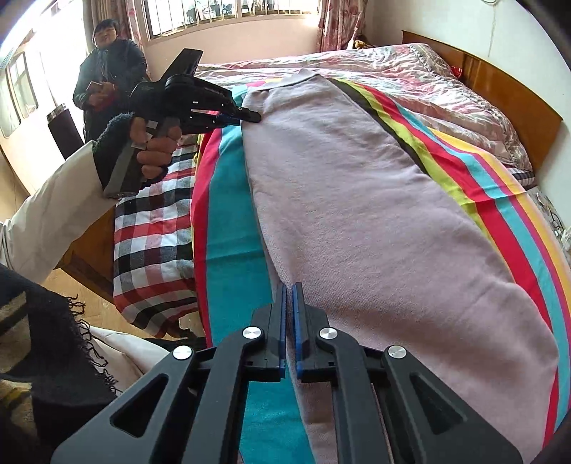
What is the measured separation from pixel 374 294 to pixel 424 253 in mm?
65

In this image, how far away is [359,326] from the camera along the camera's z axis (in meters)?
0.14

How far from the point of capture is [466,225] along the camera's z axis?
0.17m

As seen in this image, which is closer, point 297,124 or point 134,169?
point 134,169

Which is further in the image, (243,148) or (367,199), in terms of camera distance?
(243,148)

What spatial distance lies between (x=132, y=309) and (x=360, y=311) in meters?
0.49

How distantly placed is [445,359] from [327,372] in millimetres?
136

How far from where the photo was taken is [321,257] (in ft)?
0.58

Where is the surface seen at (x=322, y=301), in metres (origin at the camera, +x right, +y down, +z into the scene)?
(0.025, 0.046, 0.154)

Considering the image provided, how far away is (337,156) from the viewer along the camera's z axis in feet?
0.79

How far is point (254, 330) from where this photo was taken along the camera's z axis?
0.267 ft

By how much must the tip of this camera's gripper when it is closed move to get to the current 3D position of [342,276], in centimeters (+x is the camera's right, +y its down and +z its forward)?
(4.1, -0.6, 3.5)

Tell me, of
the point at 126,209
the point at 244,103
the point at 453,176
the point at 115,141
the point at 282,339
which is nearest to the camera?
the point at 282,339

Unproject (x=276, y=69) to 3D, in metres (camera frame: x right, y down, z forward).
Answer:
(-0.062, -0.936, 0.977)

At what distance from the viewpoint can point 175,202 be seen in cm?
47.5

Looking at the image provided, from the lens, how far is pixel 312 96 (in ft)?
0.99

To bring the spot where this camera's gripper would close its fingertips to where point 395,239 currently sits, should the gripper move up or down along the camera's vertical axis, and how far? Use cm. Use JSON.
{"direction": "up", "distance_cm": 3.4}

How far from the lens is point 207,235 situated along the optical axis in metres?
0.20

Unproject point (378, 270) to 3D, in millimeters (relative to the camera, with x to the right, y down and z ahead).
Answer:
(72, 26, 163)

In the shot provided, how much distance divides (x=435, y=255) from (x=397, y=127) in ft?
0.80

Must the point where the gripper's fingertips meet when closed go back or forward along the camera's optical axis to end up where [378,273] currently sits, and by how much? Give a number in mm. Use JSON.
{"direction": "forward", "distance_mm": 32}

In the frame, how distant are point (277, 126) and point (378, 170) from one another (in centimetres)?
14.3

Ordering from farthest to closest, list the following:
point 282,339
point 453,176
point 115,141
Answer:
point 453,176
point 115,141
point 282,339

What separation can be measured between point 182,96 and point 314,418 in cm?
31.1

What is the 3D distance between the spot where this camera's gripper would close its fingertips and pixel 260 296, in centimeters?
4.7

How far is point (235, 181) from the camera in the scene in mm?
238

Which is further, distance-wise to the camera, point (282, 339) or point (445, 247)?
point (445, 247)
